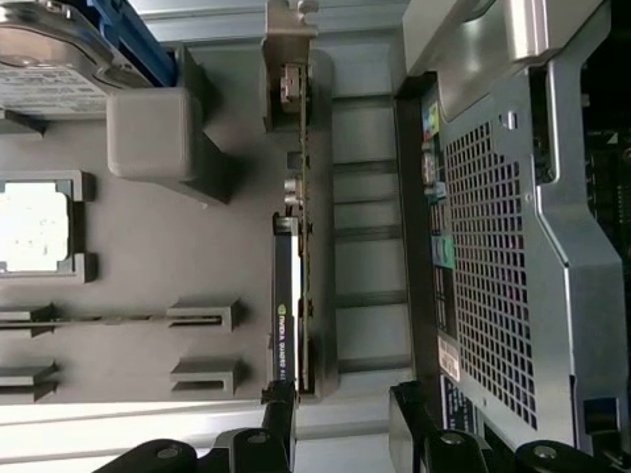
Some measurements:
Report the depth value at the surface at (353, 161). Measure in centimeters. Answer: That's 31.5 centimetres.
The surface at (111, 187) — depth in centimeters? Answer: I'd estimate 30.8 centimetres.
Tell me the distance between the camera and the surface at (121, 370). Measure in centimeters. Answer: The surface at (121, 370) sits about 30.8 centimetres away.
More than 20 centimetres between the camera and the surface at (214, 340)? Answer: Yes.
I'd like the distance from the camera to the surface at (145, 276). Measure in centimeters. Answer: Depth: 30.9 centimetres.
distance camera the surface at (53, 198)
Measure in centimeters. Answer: Close to 29.2 centimetres.
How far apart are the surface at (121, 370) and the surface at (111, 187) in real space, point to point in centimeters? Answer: roughly 11.0 centimetres
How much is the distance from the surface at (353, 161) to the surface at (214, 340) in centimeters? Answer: ~13.6 centimetres
